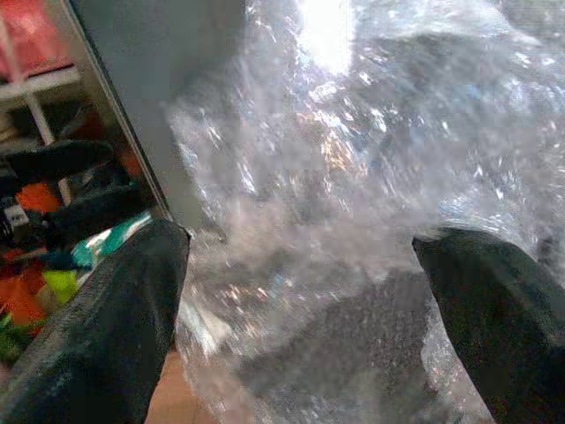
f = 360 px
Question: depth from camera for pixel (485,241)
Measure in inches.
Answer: 3 inches

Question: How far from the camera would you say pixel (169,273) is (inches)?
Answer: 3 inches

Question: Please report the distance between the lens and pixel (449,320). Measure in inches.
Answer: 3 inches

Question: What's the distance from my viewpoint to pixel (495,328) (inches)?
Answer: 3 inches

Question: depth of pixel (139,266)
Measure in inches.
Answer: 3 inches

